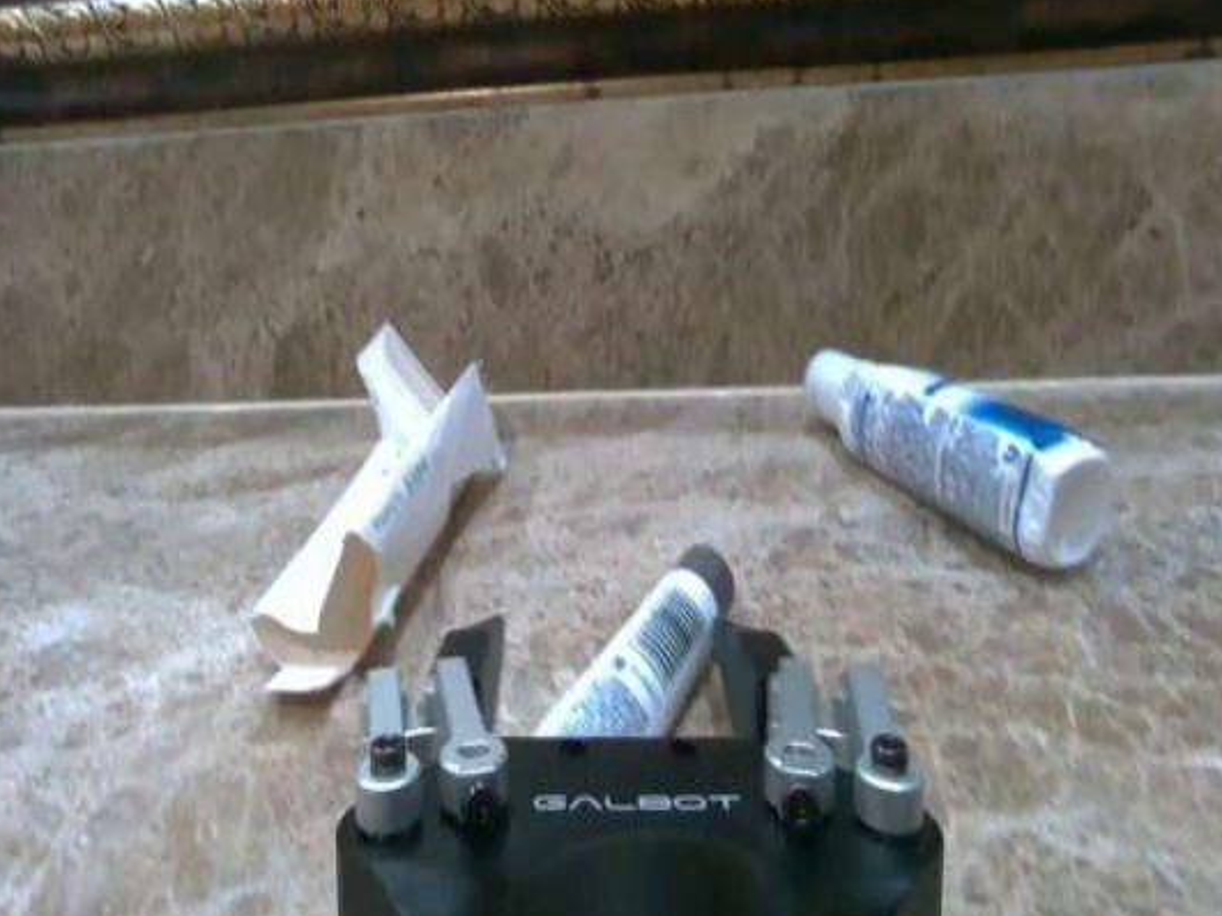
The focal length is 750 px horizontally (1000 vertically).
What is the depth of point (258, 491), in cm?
35.9
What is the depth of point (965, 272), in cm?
39.7
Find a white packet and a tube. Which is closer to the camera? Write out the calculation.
White packet: at (332, 597), depth: about 22.9 cm
Tube: at (997, 466), depth: about 26.4 cm
Comparison: 22.9 < 26.4
Closer: white packet
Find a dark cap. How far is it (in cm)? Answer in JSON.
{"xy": [700, 558], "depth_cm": 24.5}
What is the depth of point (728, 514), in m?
0.31
